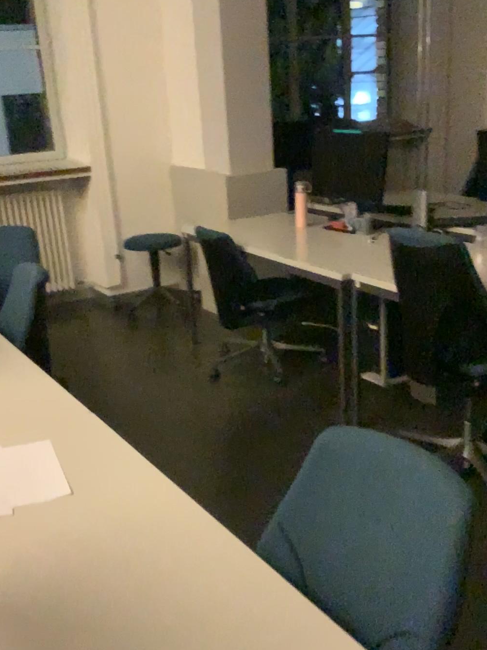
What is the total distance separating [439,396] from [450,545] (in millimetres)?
1934

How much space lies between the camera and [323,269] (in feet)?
11.2

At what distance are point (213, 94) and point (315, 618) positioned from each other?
4.22 m

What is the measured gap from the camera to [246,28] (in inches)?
196

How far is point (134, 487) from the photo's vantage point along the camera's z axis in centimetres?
160

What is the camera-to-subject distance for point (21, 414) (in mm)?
1990

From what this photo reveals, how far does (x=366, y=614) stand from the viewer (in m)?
1.20

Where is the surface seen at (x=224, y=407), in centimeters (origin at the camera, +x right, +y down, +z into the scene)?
(-9, 41, 381)

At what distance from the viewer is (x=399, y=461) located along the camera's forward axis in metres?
1.23

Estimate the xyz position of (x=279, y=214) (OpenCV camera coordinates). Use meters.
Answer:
(0.22, -0.67, 4.77)

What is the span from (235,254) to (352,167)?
78 cm

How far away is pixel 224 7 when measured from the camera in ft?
15.8

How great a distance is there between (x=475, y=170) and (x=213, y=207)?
5.54 ft

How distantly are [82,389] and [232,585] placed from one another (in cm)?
294

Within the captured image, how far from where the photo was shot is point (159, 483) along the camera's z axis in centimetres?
160

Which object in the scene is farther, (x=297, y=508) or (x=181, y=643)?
(x=297, y=508)

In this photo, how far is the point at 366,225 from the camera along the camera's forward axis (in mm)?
4392

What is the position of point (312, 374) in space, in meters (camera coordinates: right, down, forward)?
(0.37, 0.27, 4.21)

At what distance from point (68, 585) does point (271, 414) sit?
2.46 m
